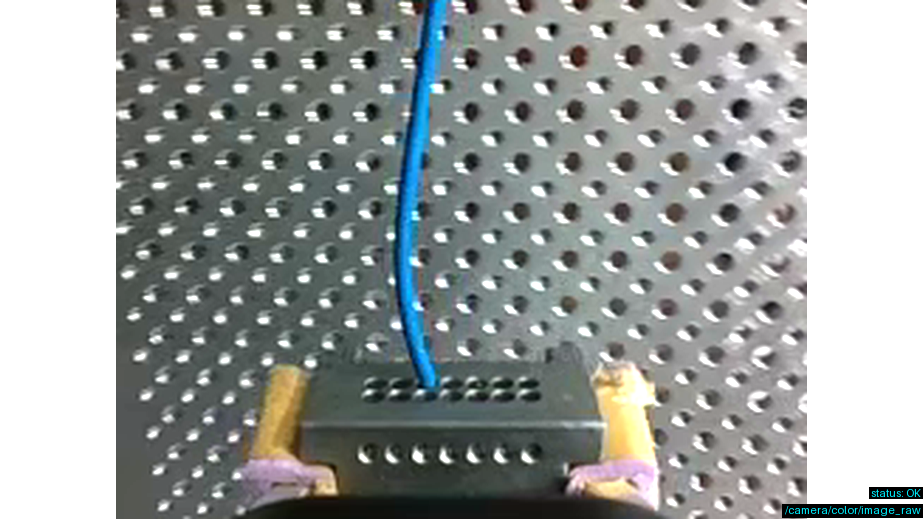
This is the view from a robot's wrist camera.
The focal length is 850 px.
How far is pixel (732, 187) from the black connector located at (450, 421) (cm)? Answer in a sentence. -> Between pixel (732, 187) and the black connector located at (450, 421), the distance is 24.2 cm.
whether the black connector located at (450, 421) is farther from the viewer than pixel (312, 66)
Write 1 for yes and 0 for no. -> 0
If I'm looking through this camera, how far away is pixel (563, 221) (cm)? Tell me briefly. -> Pixel (563, 221) sits 33.9 cm from the camera.
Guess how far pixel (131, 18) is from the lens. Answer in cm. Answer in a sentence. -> From the look of it, pixel (131, 18) is 33.5 cm from the camera.
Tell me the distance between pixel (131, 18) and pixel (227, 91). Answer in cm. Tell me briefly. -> The distance from pixel (131, 18) to pixel (227, 91) is 4.6 cm.
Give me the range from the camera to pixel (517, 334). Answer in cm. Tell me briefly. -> Measured from the camera, pixel (517, 334) is 35.7 cm away.
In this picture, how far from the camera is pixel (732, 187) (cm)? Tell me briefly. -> The camera is separated from pixel (732, 187) by 32.7 cm.
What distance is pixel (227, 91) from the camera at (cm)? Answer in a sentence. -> From the look of it, pixel (227, 91) is 34.0 cm from the camera.
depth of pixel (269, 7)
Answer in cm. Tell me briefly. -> Measured from the camera, pixel (269, 7) is 33.2 cm away.
